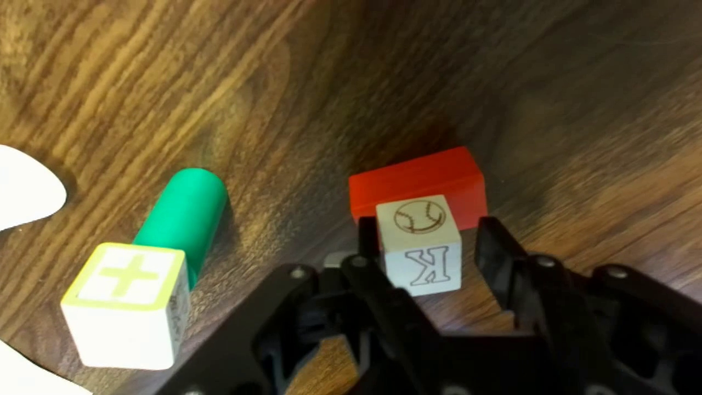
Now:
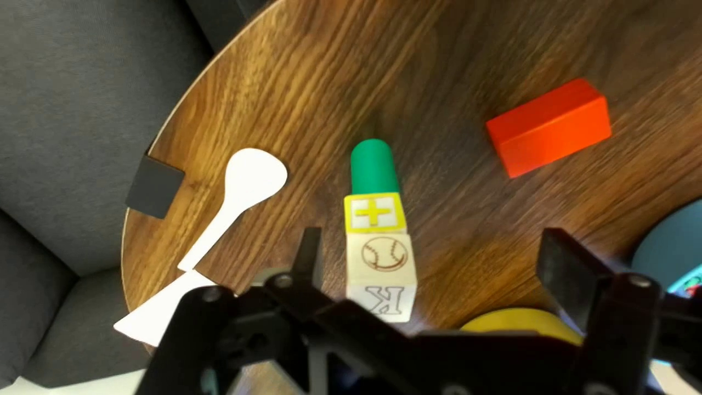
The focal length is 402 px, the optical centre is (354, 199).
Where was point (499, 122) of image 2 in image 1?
[363, 180]
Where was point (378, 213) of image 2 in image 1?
[136, 276]
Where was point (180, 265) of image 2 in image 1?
out of view
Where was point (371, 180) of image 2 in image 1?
[164, 226]
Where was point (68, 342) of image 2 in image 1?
out of view
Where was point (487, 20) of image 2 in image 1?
[356, 47]
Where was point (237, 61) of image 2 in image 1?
out of view
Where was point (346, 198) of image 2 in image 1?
[99, 249]
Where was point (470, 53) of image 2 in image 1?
[333, 85]
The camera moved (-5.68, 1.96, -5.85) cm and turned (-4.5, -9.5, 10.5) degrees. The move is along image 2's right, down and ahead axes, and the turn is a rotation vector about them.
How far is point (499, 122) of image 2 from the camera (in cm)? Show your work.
Same point in image 1: (363, 180)
Lens distortion: small
Without the rotation = (363, 180) rotated by (4.5, 9.5, -10.5) degrees = (424, 140)
Disparity in x = 424 − 499 = -75 px
Pixels from centre = 424 − 354 = 70 px
Depth = (focal length × move right − pixels from centre × move ahead) ÷ disparity = (402 × (-5.68) − 70 × (-5.85)) ÷ (-75) = (-2283.36 − (-409.5)) ÷ (-75) = -1873.86 ÷ (-75) = 25.0 cm
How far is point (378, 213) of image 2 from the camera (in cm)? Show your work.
Same point in image 1: (136, 276)
Lens distortion: small
Without the rotation = (136, 276) rotated by (4.5, 9.5, -10.5) degrees = (231, 269)
Disparity in x = 231 − 378 = -147 px
Pixels from centre = 231 − 354 = -123 px
Depth = (focal length × move right − pixels from centre × move ahead) ÷ disparity = (402 × (-5.68) − (-123) × (-5.85)) ÷ (-147) = (-2283.36 − 719.55) ÷ (-147) = -3002.91 ÷ (-147) = 20.4 cm
